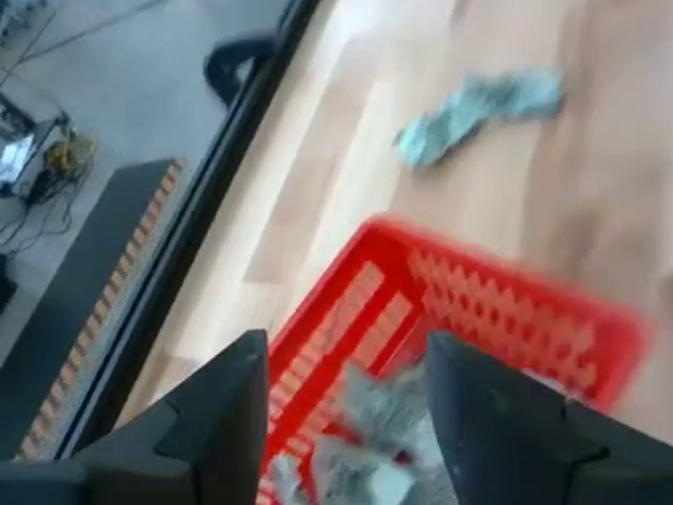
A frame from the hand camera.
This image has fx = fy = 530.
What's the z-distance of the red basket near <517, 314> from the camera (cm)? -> 19.0 centimeters
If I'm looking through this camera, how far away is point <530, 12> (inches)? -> 13.1 inches
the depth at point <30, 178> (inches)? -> 103.4 inches
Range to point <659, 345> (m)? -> 0.199 meters
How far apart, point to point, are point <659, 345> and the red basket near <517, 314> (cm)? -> 5.6 centimeters
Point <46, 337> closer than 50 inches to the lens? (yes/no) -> No
